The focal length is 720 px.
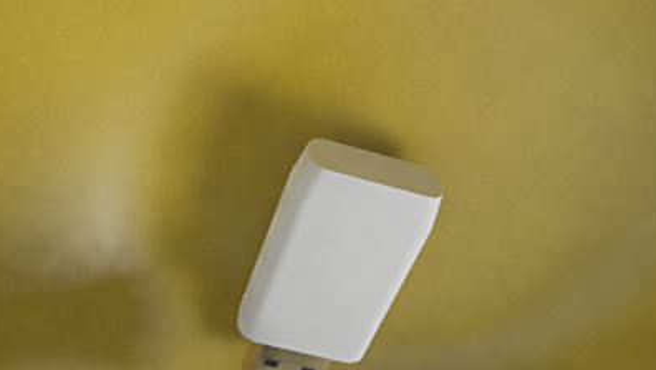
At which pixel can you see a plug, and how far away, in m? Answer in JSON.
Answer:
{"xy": [333, 261], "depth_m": 0.104}

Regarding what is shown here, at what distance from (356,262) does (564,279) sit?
3.9cm

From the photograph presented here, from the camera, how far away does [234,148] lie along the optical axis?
0.10m

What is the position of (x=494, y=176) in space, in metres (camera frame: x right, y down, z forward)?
(0.025, -0.001, 0.110)

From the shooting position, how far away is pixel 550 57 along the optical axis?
99 mm

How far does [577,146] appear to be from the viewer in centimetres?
10.7

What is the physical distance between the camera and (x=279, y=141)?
105 millimetres

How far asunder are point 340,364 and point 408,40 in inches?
2.48

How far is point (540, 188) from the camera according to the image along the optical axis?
0.11m

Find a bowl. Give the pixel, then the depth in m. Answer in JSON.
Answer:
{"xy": [159, 110], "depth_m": 0.099}

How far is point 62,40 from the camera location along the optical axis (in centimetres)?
8.1

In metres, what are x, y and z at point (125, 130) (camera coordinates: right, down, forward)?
(-0.028, -0.008, 0.097)

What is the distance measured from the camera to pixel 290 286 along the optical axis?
0.349 feet

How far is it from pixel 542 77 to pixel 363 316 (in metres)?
0.04

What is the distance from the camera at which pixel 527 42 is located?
98 mm
